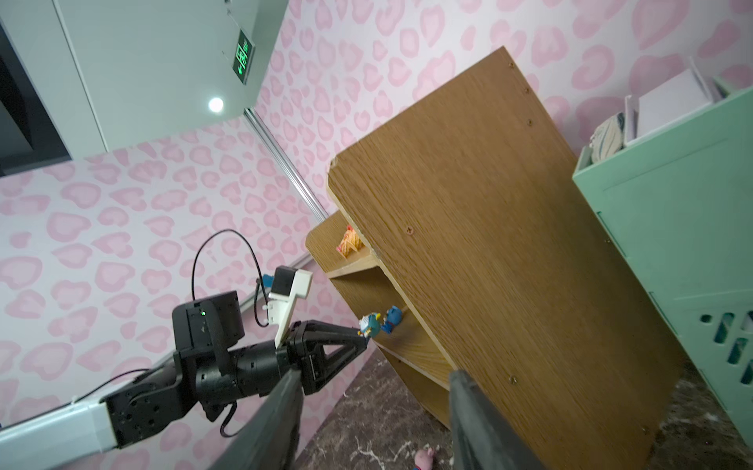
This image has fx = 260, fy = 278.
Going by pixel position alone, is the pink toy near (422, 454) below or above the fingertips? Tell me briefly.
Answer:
In the photo, the pink toy near (422, 454) is below the fingertips.
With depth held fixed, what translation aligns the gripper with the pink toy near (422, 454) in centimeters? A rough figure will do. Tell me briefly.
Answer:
You'd go 7 centimetres right and 38 centimetres down.
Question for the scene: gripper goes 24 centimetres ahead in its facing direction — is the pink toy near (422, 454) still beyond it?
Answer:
No
